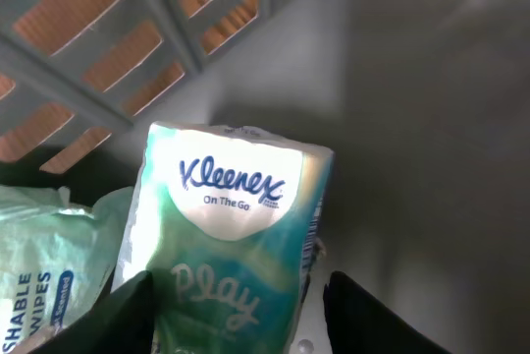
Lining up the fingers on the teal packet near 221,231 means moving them 3 millimeters to the left and 26 millimeters up.
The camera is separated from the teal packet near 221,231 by 78 millimeters.
